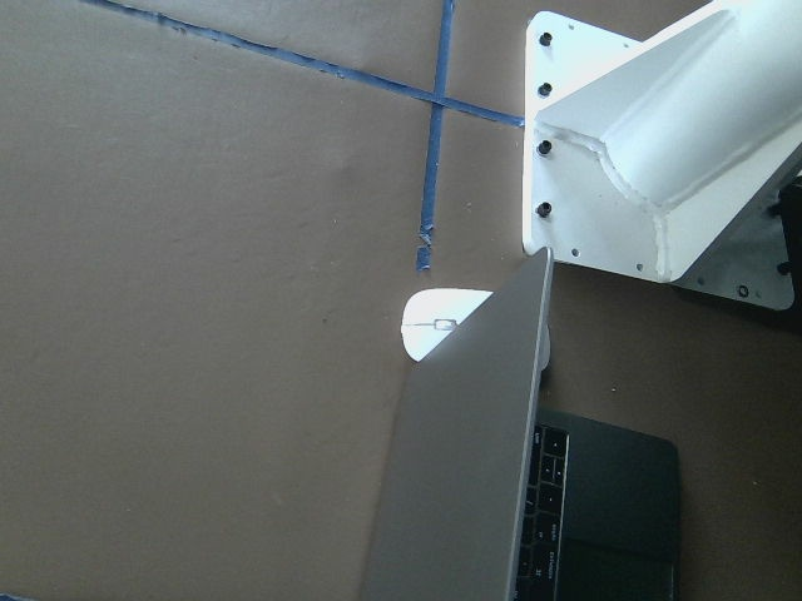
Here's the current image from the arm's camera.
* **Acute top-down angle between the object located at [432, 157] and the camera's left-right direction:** 85°
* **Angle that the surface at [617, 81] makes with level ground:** 86°
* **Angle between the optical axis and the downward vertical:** 26°
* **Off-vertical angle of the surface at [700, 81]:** 1°
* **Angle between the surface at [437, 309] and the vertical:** 74°
